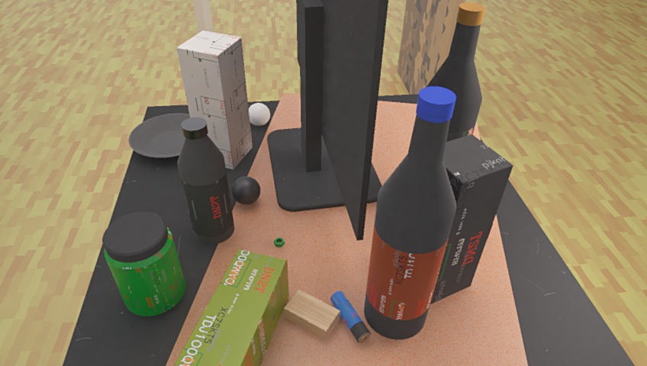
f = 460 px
I want to know how far the plate @ (159,136) is from the camera. (Unit: centimeters) Leave out the unit. Answer: 84.9
Distance of the spot at pixel (15,276) from the lens? (Unit: centimeters) Leave out the unit. Answer: 152.6
Distance of the bottle @ (205,184) relative to the jar @ (144,263)? (Unit: centimeters) Leave out the unit. Answer: 12.6
